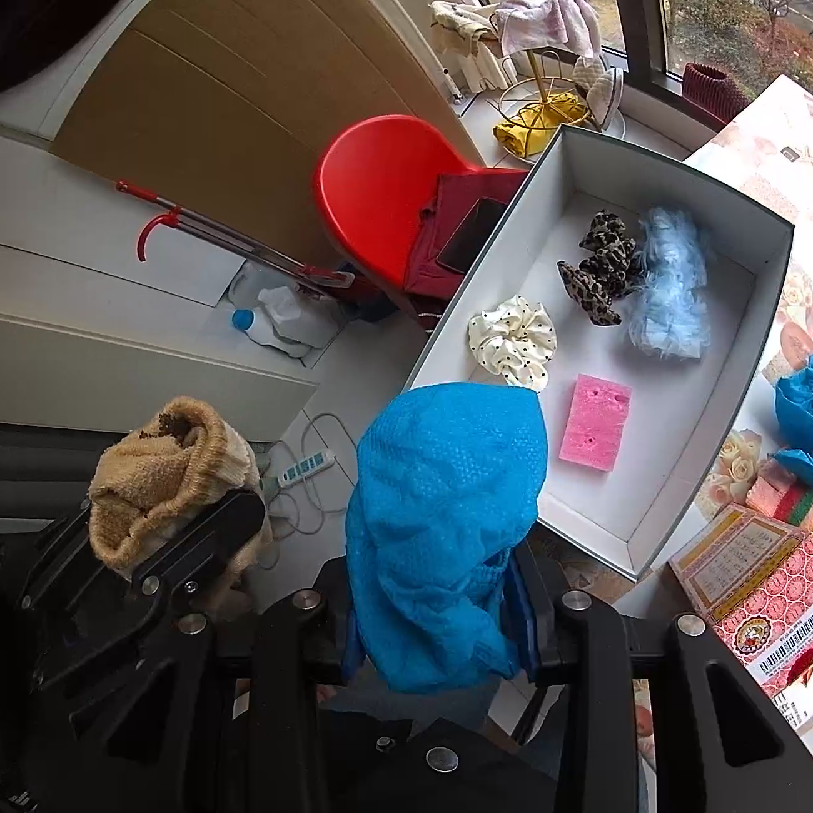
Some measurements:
How long is the pink sponge, as best you can tell? Answer: about 7.1 centimetres
I want to know how far the pink sponge is from the camera. Answer: about 28.7 centimetres
Is the tan sock nearer to the camera than the leopard scrunchie located at (603, 263), or the other way round? Answer: the tan sock
